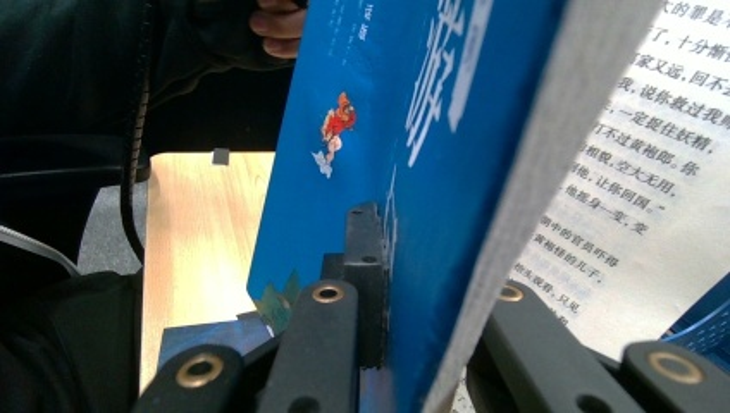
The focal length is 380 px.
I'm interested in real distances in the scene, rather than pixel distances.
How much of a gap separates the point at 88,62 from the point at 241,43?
13.0cm

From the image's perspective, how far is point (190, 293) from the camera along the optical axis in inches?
12.63

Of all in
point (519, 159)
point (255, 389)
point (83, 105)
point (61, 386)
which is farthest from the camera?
point (83, 105)

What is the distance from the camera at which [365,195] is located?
0.413 feet

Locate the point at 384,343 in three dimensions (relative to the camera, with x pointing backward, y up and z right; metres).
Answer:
(-0.081, -0.030, 0.004)

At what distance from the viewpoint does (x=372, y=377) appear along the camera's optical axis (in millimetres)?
86

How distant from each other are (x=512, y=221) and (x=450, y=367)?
0.028 m

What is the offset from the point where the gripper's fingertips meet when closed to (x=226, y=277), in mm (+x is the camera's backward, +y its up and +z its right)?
(-231, -59, -136)

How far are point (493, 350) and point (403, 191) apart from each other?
3.6 centimetres

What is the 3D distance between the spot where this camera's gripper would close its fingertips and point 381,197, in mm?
12

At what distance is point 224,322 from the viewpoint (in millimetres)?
303

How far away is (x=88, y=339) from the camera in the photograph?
30.4cm

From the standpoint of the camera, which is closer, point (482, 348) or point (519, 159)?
point (519, 159)

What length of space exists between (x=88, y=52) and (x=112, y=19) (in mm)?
33

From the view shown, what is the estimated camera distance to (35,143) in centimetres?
33.1

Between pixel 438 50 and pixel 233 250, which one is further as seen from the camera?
pixel 233 250

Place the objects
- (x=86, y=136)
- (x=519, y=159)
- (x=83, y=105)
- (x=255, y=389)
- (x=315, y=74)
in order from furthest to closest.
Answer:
(x=86, y=136) > (x=83, y=105) > (x=315, y=74) > (x=255, y=389) > (x=519, y=159)

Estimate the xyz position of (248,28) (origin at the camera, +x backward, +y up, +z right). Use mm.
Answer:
(-249, 119, -77)

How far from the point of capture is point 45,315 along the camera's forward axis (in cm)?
31.3

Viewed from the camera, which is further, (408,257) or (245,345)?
(245,345)

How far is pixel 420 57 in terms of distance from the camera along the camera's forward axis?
0.080m

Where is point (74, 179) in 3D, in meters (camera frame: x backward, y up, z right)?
(-0.362, 0.026, -0.282)

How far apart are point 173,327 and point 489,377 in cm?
28.8

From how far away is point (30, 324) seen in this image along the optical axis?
0.987 feet

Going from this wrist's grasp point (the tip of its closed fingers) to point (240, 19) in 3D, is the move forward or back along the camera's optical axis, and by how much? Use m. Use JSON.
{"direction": "forward", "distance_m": 0.133}

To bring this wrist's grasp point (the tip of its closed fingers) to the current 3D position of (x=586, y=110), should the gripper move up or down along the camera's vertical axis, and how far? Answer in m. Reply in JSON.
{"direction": "up", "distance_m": 0.017}

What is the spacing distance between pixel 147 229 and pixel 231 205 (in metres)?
0.091
